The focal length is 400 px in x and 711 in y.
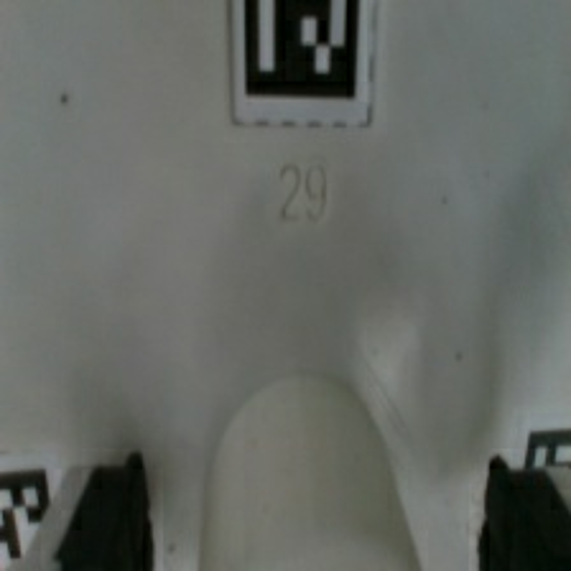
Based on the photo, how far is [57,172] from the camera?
0.236 ft

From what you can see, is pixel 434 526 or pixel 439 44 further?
pixel 434 526

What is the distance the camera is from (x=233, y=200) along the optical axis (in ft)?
0.248

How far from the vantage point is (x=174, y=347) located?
0.264 ft

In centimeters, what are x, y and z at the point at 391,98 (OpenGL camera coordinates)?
(1.9, 1.9, -7.4)

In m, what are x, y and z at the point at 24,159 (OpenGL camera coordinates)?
(-0.047, 0.012, -0.071)

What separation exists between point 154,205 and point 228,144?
15 mm

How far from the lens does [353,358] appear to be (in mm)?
84

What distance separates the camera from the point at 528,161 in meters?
0.079

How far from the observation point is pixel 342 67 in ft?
0.238

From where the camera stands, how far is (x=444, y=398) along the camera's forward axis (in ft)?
0.289

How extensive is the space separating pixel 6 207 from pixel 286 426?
0.181 ft

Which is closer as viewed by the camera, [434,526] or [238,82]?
[238,82]

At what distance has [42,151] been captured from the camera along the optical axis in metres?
0.071

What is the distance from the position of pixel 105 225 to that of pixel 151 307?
12 millimetres

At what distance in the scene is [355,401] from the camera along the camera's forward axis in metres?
0.084

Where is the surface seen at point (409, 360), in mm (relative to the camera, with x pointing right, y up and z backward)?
(25, -10, -85)

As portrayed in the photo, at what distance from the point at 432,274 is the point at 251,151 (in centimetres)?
3.9

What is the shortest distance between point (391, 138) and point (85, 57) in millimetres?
55
